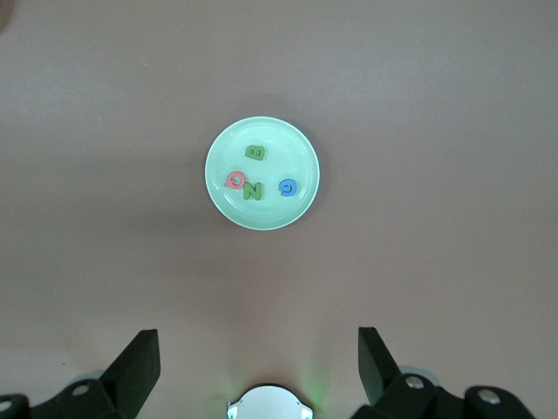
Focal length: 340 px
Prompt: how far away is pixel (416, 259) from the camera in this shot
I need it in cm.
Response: Approximately 64.1 centimetres.

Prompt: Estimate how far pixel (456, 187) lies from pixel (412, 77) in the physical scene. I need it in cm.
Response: Approximately 20.8 centimetres.

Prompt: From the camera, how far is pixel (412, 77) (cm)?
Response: Approximately 55.3 centimetres.

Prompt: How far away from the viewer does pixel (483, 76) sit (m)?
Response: Approximately 0.547 metres.

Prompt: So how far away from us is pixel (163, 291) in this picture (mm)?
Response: Approximately 681 millimetres.

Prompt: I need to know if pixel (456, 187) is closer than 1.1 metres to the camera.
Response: Yes.

